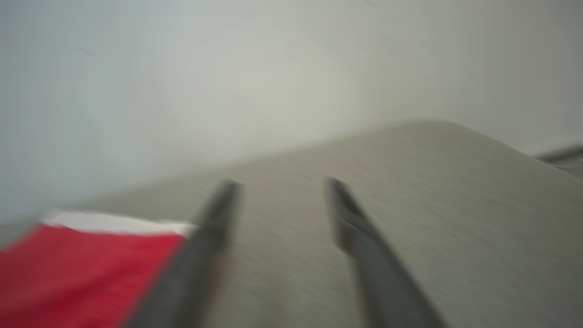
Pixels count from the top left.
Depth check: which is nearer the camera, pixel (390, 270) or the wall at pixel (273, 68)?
pixel (390, 270)
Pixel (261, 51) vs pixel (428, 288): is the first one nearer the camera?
nope
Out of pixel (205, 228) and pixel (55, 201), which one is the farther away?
pixel (55, 201)
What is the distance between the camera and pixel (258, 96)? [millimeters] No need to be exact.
477 mm
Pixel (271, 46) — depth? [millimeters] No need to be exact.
435 mm
